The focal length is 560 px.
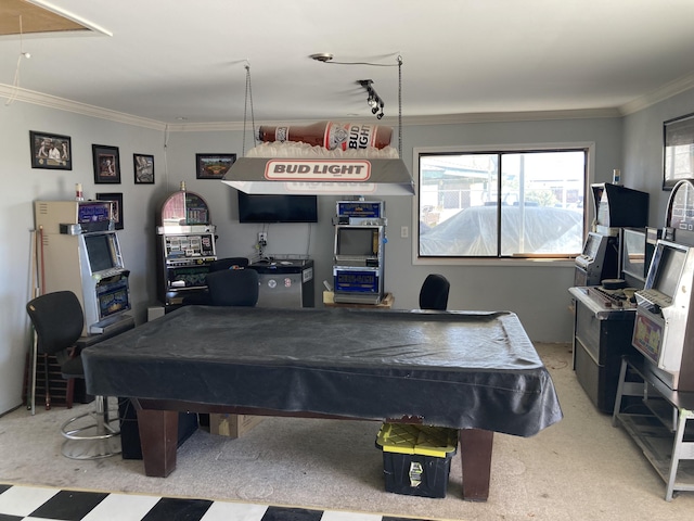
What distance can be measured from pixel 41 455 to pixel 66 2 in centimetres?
272

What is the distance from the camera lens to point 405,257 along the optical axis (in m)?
6.25

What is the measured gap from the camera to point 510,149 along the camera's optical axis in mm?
5961

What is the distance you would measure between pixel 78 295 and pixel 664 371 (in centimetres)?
417

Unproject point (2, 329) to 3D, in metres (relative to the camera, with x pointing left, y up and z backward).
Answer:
(2.61, -0.52, -4.28)

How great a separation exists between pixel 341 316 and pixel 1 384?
266 cm

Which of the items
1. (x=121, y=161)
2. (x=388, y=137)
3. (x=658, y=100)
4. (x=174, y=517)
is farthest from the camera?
(x=121, y=161)

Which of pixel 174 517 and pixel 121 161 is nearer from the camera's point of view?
pixel 174 517

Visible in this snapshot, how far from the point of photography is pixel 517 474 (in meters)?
3.31

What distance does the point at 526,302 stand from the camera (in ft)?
19.8

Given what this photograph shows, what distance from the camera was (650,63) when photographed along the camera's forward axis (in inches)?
145

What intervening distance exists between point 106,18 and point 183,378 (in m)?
1.80

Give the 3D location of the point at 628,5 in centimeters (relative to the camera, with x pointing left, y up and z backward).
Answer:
(-127, 115, -255)

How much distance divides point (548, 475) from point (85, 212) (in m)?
3.88

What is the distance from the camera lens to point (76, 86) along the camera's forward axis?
14.0ft

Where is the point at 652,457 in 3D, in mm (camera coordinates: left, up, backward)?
(-1760, -1135, -3254)

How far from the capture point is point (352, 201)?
5895mm

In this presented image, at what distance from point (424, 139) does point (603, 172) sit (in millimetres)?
1864

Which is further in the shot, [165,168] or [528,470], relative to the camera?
[165,168]

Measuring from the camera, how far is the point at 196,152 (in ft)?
21.3

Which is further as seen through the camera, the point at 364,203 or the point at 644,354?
the point at 364,203

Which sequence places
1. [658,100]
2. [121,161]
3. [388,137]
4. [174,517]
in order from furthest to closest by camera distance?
1. [121,161]
2. [658,100]
3. [388,137]
4. [174,517]

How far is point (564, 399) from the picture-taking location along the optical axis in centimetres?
443
